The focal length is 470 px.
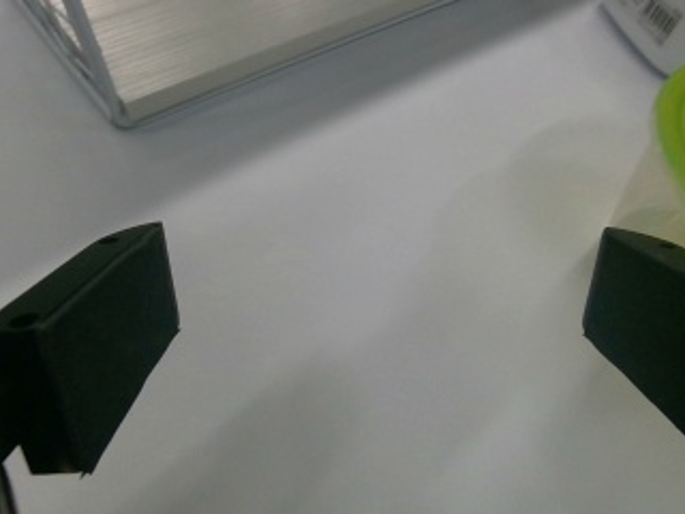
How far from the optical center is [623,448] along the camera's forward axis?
0.465 feet

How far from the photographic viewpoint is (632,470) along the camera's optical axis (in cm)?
13.8

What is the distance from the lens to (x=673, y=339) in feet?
0.245

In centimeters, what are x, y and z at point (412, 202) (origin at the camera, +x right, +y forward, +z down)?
(2.9, 19.1, -2.3)

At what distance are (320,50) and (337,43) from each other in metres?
0.012

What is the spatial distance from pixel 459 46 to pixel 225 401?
22.7cm

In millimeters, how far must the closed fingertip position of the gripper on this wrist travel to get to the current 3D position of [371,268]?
60

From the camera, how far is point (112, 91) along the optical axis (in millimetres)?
189

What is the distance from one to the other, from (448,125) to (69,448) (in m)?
0.201

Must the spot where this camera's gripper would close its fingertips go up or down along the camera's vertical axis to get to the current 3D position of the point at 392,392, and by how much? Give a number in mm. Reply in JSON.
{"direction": "down", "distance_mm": 41}

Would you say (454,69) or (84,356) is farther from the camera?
(454,69)

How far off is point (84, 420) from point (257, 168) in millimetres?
140

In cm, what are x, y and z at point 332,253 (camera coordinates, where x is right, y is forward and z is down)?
(-0.4, 17.4, -0.1)

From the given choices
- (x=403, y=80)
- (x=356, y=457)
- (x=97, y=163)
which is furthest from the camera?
(x=403, y=80)

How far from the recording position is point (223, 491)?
0.128 m

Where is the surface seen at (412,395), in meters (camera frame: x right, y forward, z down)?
(0.022, 0.146, 0.044)

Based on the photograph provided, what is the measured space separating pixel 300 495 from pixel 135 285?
0.079 meters

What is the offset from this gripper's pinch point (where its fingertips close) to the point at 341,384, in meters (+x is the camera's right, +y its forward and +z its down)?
(-0.012, 0.035, 0.038)

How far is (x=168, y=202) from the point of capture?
18.1 centimetres

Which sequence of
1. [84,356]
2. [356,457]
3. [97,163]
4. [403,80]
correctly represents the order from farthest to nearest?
[403,80] → [97,163] → [356,457] → [84,356]

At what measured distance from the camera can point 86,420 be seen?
0.229 feet

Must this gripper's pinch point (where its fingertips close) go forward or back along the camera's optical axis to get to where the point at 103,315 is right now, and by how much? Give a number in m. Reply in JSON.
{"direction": "back", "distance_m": 0.036}

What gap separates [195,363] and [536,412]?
0.109m

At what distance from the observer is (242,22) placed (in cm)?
22.9

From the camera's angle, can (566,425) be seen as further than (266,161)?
No

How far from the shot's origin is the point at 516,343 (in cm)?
15.9

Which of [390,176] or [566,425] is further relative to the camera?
[390,176]
